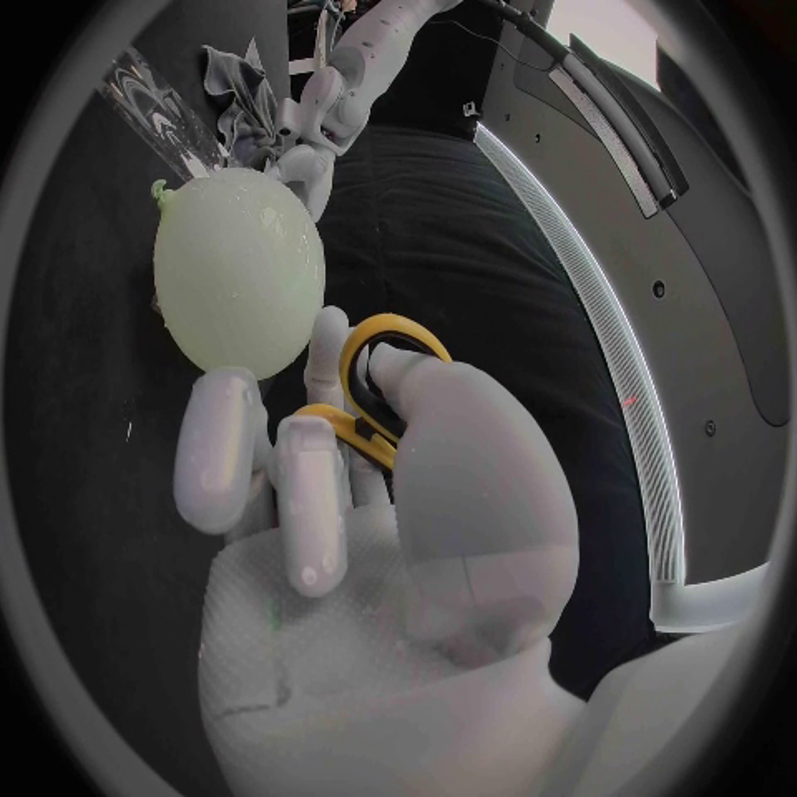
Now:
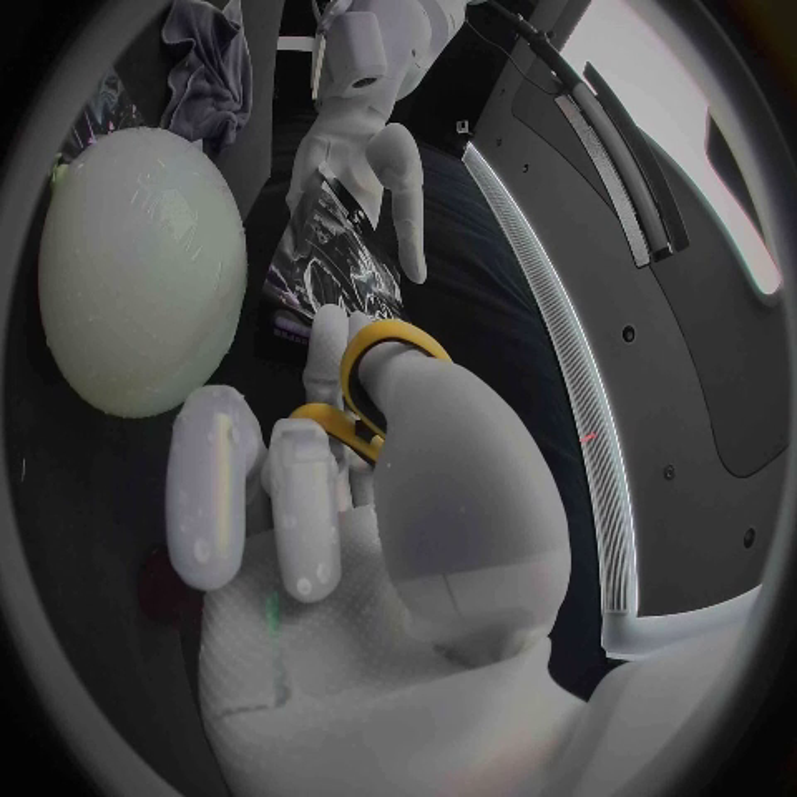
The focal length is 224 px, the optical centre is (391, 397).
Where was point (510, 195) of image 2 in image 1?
[525, 167]
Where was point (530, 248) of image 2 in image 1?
[552, 217]
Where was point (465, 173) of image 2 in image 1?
[479, 154]
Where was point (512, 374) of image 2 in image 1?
[547, 345]
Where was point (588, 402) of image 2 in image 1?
[626, 364]
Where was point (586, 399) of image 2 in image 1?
[624, 361]
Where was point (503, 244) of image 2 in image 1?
[526, 218]
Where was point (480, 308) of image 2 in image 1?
[509, 284]
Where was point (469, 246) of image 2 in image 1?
[491, 226]
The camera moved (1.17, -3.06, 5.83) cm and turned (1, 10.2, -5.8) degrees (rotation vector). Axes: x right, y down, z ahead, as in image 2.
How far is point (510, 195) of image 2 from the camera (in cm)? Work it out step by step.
In image 1: (525, 167)
Lens distortion: too large to triangulate
Estimated depth ≈ 144.2 cm
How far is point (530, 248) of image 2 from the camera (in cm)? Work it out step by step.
In image 1: (552, 217)
Lens distortion: too large to triangulate
Estimated depth ≈ 135.2 cm
